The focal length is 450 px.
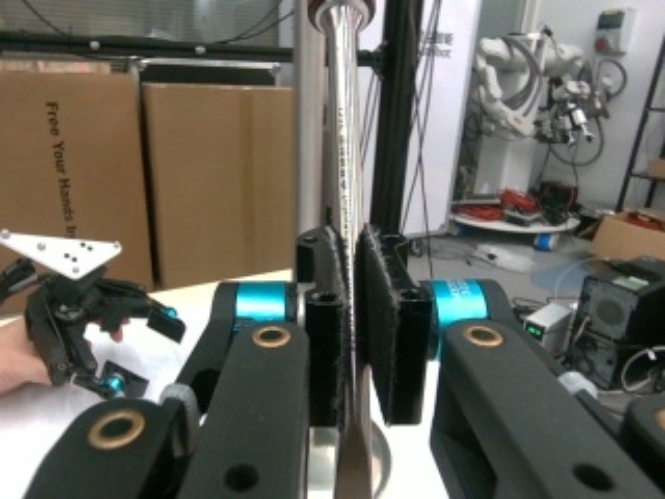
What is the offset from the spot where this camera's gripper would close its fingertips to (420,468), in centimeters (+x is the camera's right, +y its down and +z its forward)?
(7.0, 17.2, 26.0)

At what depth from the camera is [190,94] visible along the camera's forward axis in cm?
172.1

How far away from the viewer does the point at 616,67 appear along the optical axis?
9.719 feet

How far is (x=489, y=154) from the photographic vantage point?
3.084 metres

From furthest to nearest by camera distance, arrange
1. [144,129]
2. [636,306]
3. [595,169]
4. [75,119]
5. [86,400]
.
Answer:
1. [595,169]
2. [144,129]
3. [75,119]
4. [636,306]
5. [86,400]

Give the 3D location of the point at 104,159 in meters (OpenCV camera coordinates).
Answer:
(-0.902, -0.359, 1.725)

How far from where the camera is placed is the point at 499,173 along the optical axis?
3053 mm

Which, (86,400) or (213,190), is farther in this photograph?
(213,190)

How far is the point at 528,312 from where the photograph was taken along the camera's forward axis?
6.775 feet

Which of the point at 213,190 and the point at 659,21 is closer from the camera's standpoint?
the point at 213,190

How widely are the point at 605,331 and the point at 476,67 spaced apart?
1754 mm

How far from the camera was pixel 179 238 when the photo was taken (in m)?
1.882

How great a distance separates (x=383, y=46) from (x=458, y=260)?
1563mm

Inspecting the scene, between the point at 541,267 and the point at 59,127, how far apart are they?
248.5cm

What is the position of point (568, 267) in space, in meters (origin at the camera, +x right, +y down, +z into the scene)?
(1.328, 0.100, 2.646)

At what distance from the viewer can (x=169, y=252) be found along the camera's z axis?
188.1cm

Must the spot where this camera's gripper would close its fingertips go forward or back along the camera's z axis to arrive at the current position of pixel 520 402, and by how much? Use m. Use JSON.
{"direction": "back", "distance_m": 0.056}

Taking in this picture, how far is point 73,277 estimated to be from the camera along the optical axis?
36.5 cm

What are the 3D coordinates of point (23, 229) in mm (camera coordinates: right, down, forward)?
(-1194, -76, 1658)

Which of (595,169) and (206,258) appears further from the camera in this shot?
(595,169)

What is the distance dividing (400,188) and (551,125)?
6.255ft

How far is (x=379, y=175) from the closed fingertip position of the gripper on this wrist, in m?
1.417

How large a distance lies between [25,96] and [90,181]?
36.5cm

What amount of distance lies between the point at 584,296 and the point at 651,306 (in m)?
0.180

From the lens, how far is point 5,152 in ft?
5.090

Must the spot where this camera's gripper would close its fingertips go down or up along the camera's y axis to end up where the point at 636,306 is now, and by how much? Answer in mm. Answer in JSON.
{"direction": "down", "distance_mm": 170}

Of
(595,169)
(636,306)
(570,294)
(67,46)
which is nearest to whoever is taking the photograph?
(67,46)
